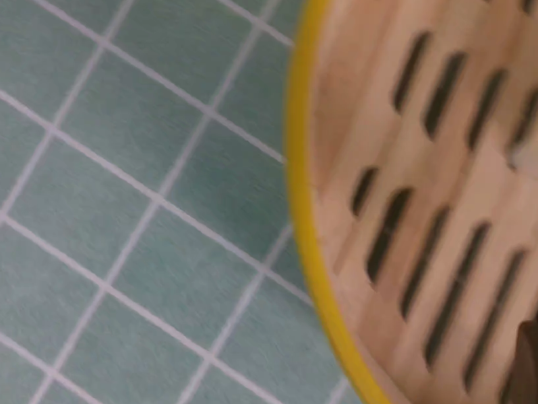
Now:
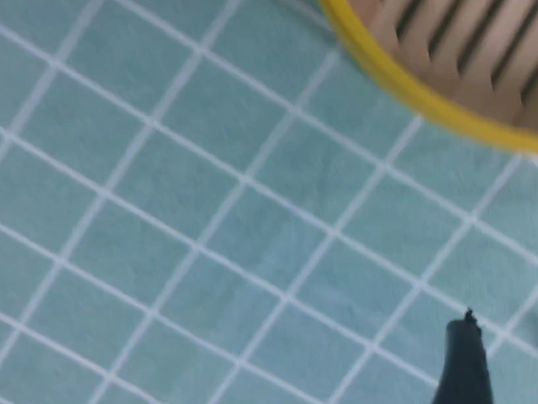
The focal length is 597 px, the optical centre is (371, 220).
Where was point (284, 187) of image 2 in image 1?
out of view
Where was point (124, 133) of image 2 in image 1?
out of view
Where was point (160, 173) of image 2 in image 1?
out of view
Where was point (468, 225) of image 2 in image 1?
out of view
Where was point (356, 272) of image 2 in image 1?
out of view
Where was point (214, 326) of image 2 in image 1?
out of view
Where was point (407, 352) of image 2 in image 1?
out of view
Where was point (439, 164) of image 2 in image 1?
out of view
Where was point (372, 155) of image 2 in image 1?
out of view
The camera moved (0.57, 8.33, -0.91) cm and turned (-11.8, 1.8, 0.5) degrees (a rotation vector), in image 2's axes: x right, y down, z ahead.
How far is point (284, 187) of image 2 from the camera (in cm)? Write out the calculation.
Match in image 1: out of view, so can't triangulate
Estimated depth ≈ 27.0 cm
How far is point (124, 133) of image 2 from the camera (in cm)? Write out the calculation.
Match in image 1: out of view, so can't triangulate
Estimated depth ≈ 26.6 cm
